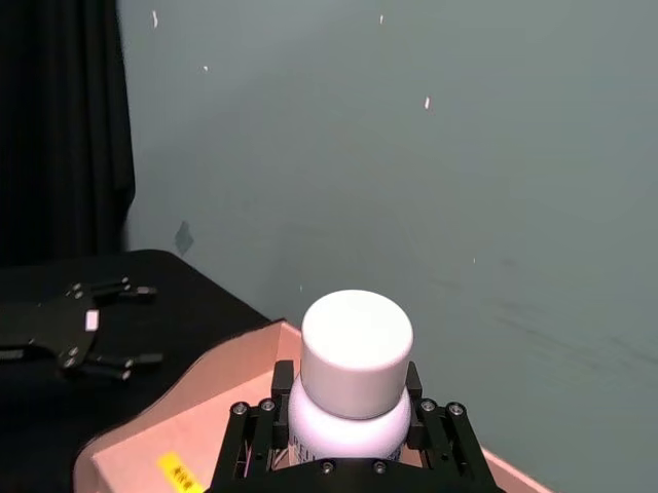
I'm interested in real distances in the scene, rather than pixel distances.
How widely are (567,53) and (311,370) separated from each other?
37.3cm

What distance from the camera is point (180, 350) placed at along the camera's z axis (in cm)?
55.2

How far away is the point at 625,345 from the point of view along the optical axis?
0.349 meters

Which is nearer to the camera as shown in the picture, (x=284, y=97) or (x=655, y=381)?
(x=655, y=381)

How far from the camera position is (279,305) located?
65.5 cm

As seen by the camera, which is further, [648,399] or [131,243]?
[131,243]

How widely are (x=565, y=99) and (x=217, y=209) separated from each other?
560 mm

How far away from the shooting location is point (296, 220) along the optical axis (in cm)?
59.9

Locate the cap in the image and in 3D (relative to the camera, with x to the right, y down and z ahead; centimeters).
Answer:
[359,344], at (1.0, 2.9, 11.8)

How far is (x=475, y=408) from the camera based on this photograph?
0.452 meters

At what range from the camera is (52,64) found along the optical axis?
0.804 metres

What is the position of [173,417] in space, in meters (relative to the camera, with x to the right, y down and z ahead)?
(-0.124, 0.139, 0.326)

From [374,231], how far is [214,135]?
0.368 meters

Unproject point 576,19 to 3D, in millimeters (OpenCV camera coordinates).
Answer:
(212, -193, 340)

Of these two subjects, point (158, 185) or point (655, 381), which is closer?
point (655, 381)

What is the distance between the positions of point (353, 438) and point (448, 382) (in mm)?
388

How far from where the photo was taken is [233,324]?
637mm

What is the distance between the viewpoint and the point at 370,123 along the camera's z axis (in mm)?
490
